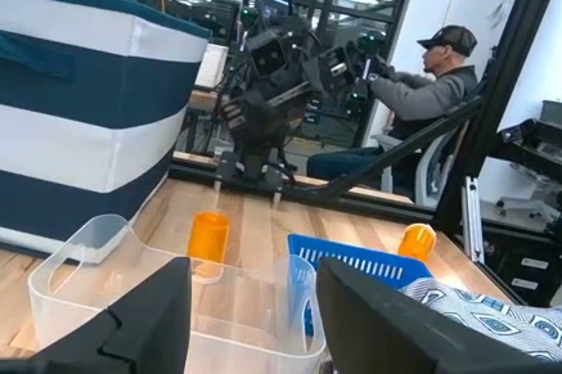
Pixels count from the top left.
distance from fingertips to the cloth near (561, 333)? ~220 mm.
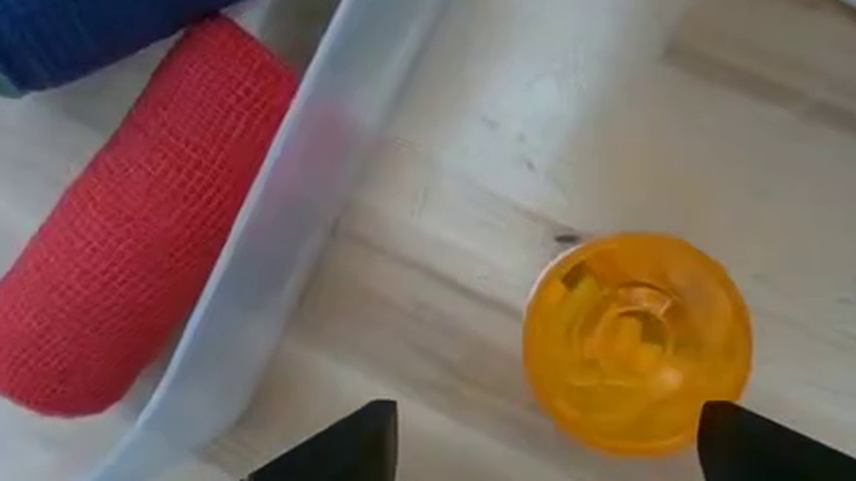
distance from fingertips to the cloth near (79, 314)? ~115 mm.
